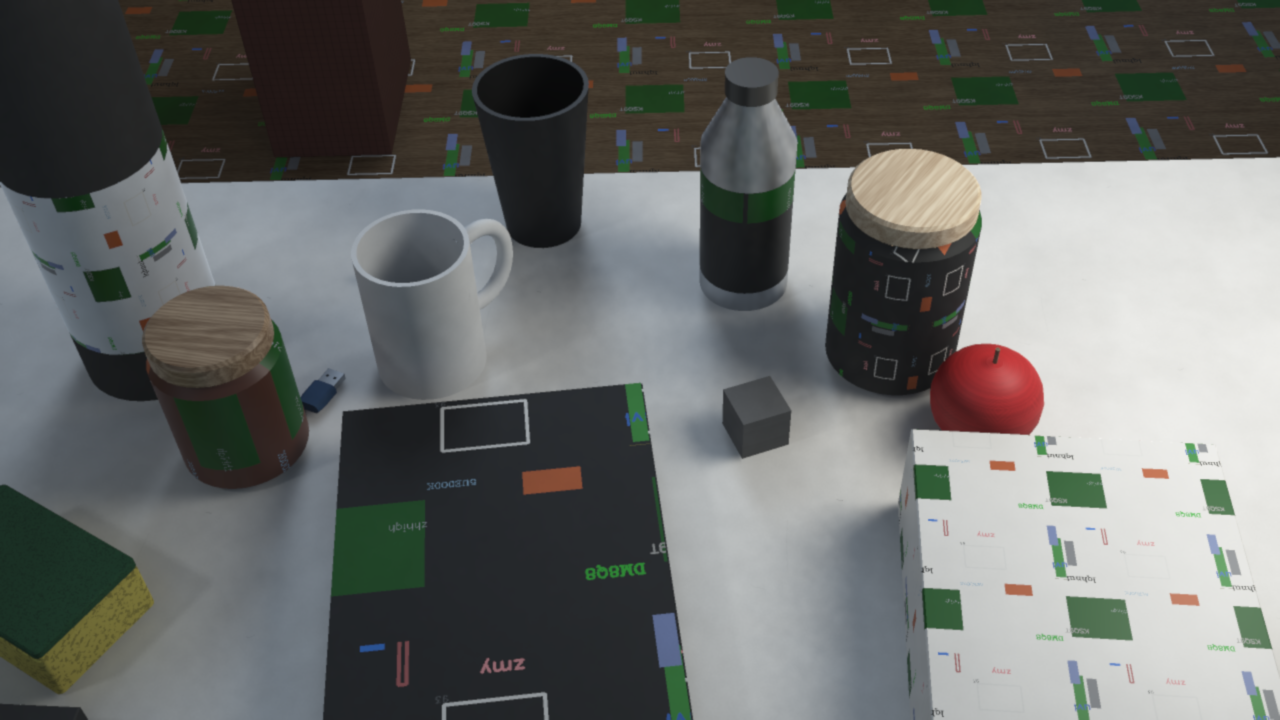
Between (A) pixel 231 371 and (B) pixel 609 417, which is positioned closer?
(A) pixel 231 371

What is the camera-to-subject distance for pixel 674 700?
2.021 ft

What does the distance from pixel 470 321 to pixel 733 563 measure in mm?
209

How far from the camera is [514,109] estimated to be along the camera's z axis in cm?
87.3

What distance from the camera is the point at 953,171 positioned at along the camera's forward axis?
72.9 cm

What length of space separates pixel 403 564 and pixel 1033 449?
324 mm

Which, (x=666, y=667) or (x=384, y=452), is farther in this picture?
(x=384, y=452)

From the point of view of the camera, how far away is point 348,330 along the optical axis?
2.759 ft

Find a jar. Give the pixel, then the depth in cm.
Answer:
[901, 269], 71.3 cm

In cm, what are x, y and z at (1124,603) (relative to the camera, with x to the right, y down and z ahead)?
(22.2, 11.1, 61.2)

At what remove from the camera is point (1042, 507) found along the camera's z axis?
2.138ft

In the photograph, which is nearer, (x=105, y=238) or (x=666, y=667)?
(x=666, y=667)

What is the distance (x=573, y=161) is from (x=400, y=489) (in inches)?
9.97

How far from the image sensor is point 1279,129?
2.040 metres

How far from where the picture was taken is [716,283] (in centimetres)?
83.6

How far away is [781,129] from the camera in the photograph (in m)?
0.766

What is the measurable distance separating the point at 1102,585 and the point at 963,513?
0.234 ft

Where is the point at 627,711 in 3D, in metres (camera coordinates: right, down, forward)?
(-0.006, 0.161, 0.613)

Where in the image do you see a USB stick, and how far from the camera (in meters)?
(322,390), 0.794 meters
